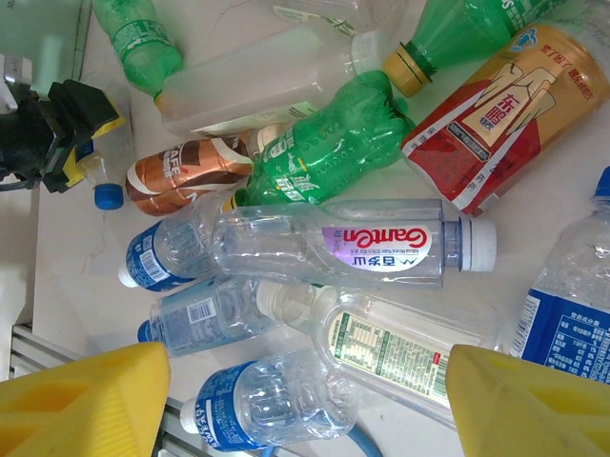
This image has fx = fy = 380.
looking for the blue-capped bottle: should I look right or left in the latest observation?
right
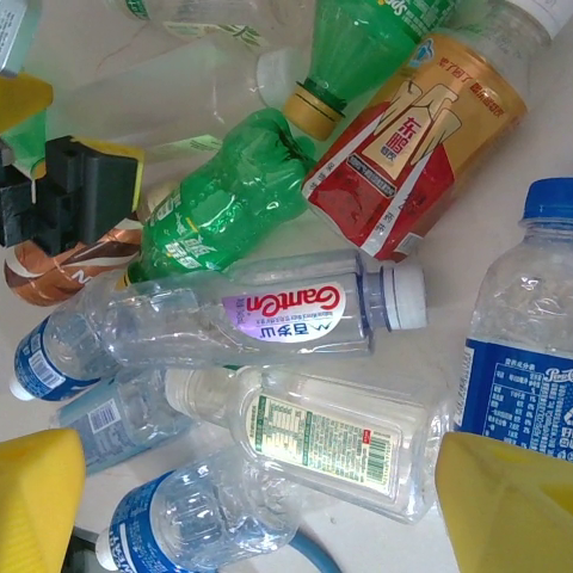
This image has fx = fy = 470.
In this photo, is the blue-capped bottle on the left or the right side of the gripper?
right
